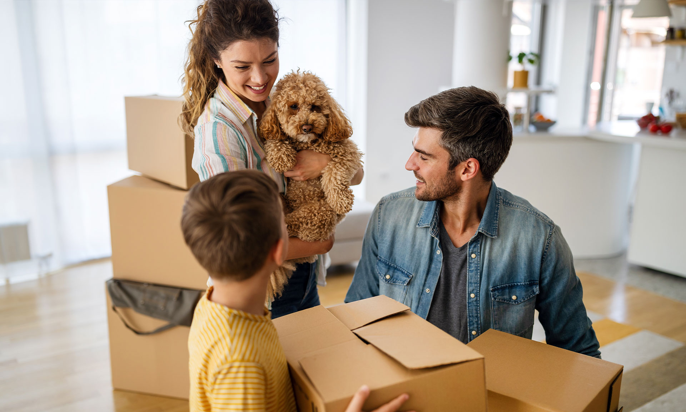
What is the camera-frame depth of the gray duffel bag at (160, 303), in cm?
211.3
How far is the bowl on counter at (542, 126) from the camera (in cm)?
390.8
